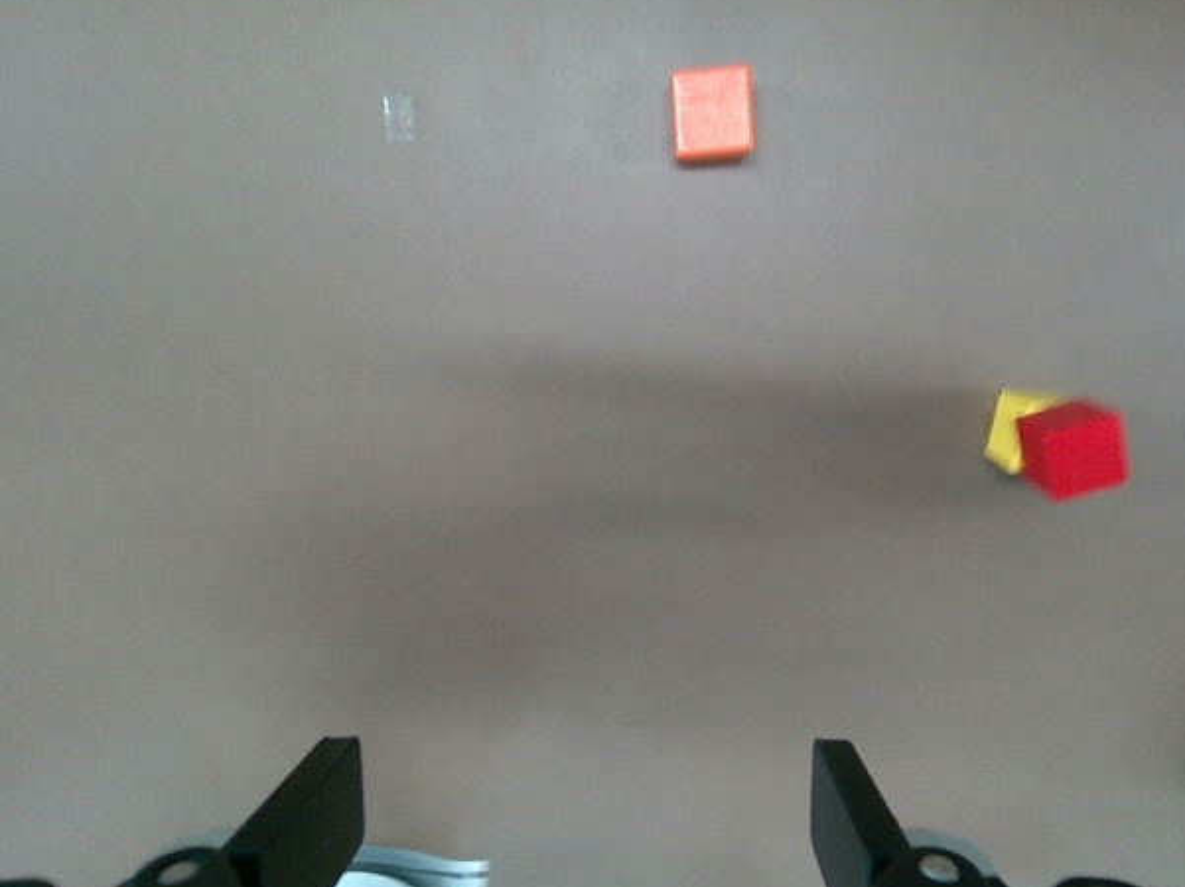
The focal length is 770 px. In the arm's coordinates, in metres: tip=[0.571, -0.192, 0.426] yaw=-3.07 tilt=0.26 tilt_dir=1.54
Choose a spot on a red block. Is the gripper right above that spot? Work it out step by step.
Red block: at (1071, 440)
Going straight down, the gripper lands at: (637, 356)
Error right in the image ≈ 0.281 m
Error up in the image ≈ -0.038 m
Image right, in the arm's axes = (cos(yaw), sin(yaw)) = (cos(-3.07), sin(-3.07)) = (-0.997, -0.072)
Image up, in the arm's axes = (-sin(yaw), cos(yaw)) = (0.072, -0.997)
Move = error right × image right + error up × image up = 0.281 × (-0.997, -0.072) + (-0.038) × (0.072, -0.997) = (-0.283, 0.018) m
Target = tip + move = (0.571, -0.192) + (-0.283, 0.018) = (0.288, -0.174) m
Length of the move = √((-0.283)² + 0.018²) = 0.284 m
Lined up (within 0.02 m)? 0.284 ≥ 0.02, so no
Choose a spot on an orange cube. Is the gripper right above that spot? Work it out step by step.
Orange cube: at (712, 99)
Going straight down, the gripper lands at: (637, 356)
Error right in the image ≈ 0.050 m
Error up in the image ≈ 0.170 m
Image right, in the arm's axes = (cos(yaw), sin(yaw)) = (cos(-3.07), sin(-3.07)) = (-0.997, -0.072)
Image up, in the arm's axes = (-sin(yaw), cos(yaw)) = (0.072, -0.997)
Move = error right × image right + error up × image up = 0.050 × (-0.997, -0.072) + 0.170 × (0.072, -0.997) = (-0.038, -0.173) m
Target = tip + move = (0.571, -0.192) + (-0.038, -0.173) = (0.533, -0.365) m
Length of the move = √((-0.038)² + (-0.173)²) = 0.177 m
Lined up (within 0.02 m)? 0.177 ≥ 0.02, so no
